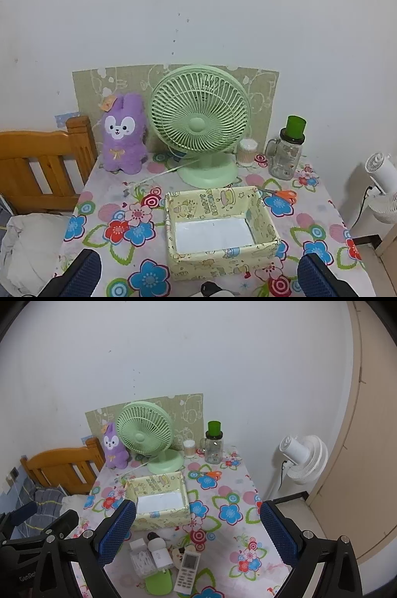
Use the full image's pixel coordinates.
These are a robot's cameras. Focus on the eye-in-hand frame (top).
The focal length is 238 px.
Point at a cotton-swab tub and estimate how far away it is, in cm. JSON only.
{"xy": [248, 153], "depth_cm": 69.1}
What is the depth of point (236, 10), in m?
0.488
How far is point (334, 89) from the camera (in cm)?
63.4
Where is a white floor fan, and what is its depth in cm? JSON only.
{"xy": [394, 186], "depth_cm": 65.7}
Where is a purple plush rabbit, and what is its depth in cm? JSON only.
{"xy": [121, 133], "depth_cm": 61.2}
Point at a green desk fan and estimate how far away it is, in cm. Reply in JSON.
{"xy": [201, 118], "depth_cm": 45.8}
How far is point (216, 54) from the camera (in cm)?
57.2
